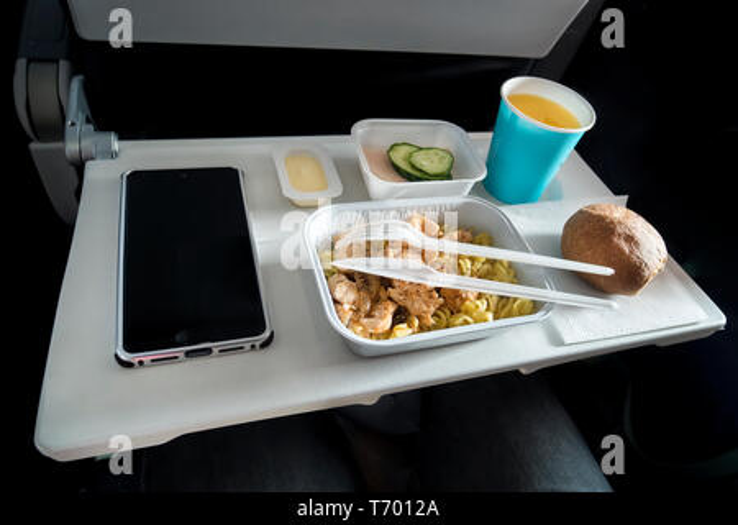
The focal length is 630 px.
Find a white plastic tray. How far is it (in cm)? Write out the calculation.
Location: (296, 320)
Opposite edges: (54, 335), (699, 291)
Size in the image = sqrt((699 - 54)**2 + (335 - 291)**2) = 646 px
Real size ~ 36.0 cm
Distance from the camera = focal length * real size / size in the image = 630 * 36.0 / 646 = 35.1 cm
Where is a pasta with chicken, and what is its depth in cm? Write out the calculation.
Location: (419, 299)
Opposite edges: (330, 291), (532, 301)
Size in the image = sqrt((532 - 330)**2 + (301 - 291)**2) = 202 px
Real size ~ 12.0 cm
Distance from the camera = focal length * real size / size in the image = 630 * 12.0 / 202 = 37.4 cm
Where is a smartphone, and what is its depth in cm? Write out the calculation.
Location: (187, 268)
Opposite edges: (182, 169), (191, 358)
Size in the image = sqrt((191 - 182)**2 + (358 - 169)**2) = 189 px
Real size ~ 11.2 cm
Distance from the camera = focal length * real size / size in the image = 630 * 11.2 / 189 = 37.3 cm
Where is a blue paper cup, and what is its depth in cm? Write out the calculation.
Location: (532, 141)
Opposite edges: (502, 200), (560, 84)
Size in the image = sqrt((560 - 502)**2 + (200 - 84)**2) = 130 px
Real size ~ 9.2 cm
Distance from the camera = focal length * real size / size in the image = 630 * 9.2 / 130 = 44.6 cm
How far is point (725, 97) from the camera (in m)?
0.474
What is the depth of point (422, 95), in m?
0.552
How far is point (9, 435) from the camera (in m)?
0.484
